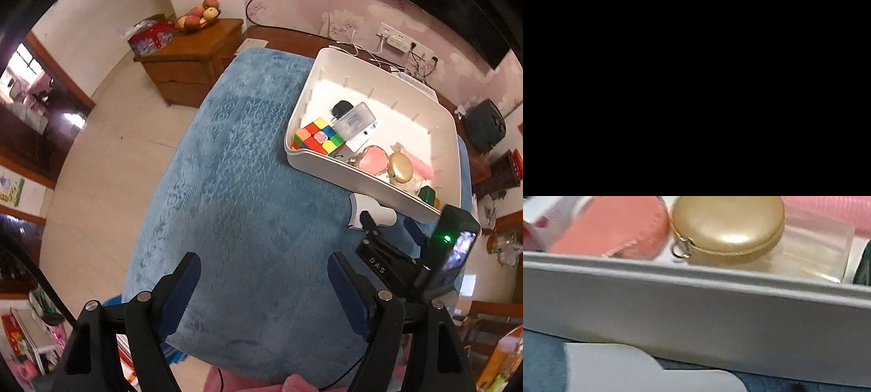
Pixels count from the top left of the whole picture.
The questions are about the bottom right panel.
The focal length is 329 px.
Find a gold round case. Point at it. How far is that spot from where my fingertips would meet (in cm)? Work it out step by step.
Where the fingertips would meet: pixel (658, 387), depth ≈ 12.9 cm
Gold round case: pixel (728, 218), depth ≈ 13.9 cm
Ahead = object depth − fingertip depth = 13.9 − 12.9 = 1.0 cm
Right of the fingertips ≈ 3.1 cm
Down from the fingertips ≈ -7.1 cm
Distance = √(ahead² + right² + down²) = √(1.0² + 3.1² + (-7.1)²) = 7.8 cm
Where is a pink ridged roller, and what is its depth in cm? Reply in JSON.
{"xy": [836, 202], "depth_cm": 15.8}
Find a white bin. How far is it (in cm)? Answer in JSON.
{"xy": [703, 304], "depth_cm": 8.9}
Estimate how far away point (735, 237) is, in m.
0.133
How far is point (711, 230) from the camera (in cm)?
13.7
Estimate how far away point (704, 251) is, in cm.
13.5
